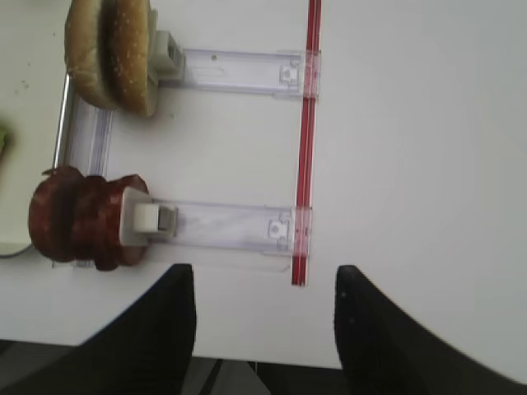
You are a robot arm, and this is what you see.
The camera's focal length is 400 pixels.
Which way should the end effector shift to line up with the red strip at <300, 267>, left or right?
right
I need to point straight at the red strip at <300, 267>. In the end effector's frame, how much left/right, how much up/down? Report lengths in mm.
28 right / 94 down
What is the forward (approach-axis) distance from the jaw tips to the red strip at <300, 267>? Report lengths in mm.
159
